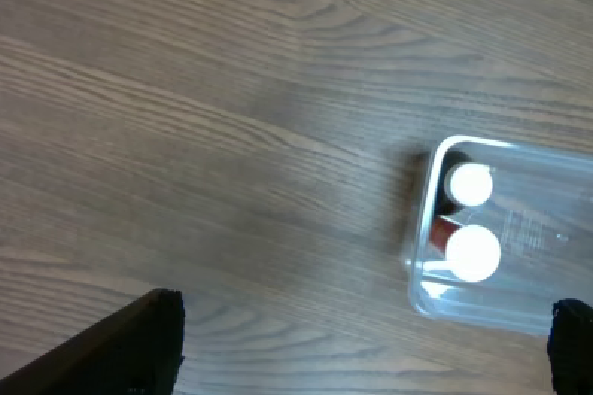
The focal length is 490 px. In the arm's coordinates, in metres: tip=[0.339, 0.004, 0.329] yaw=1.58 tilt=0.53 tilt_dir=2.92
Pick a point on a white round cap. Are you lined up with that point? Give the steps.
White round cap: pixel (474, 249)
Spot straight below the gripper: (314, 207)
Offset right in the image: about 0.095 m
Offset up in the image: about -0.017 m
Image right, in the arm's axes = (cos(yaw), sin(yaw)) = (cos(1.58), sin(1.58)) = (-0.009, 1.000)
Image up, in the arm's axes = (-sin(yaw), cos(yaw)) = (-1.000, -0.009)
Move = offset right * image right + offset up * image up = 0.095 * (-0.009, 1.000) + (-0.017) * (-1.000, -0.009) = (0.016, 0.095) m
Goal = tip + move = (0.339, 0.004) + (0.016, 0.095) = (0.355, 0.099) m
Length of the move = sqrt(0.016^2 + 0.095^2) = 0.096 m
Lined up (within 0.02 m)? 0.096 >= 0.02, so no
